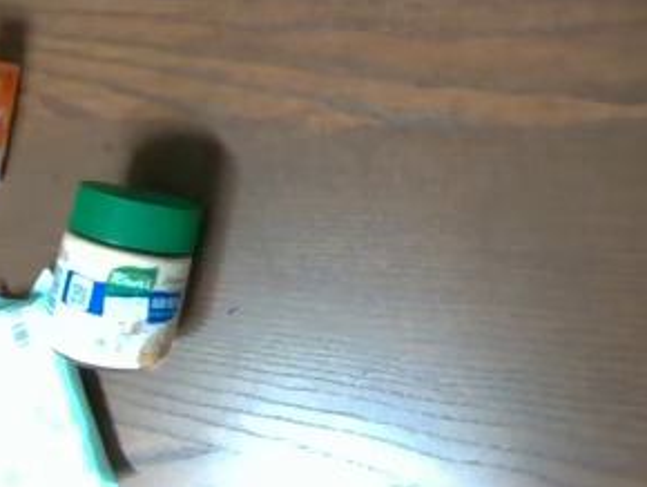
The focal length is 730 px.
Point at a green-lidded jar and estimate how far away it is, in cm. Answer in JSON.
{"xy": [134, 226], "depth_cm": 35.0}
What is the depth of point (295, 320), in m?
0.387
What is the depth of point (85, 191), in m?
0.360
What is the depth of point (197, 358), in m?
0.402
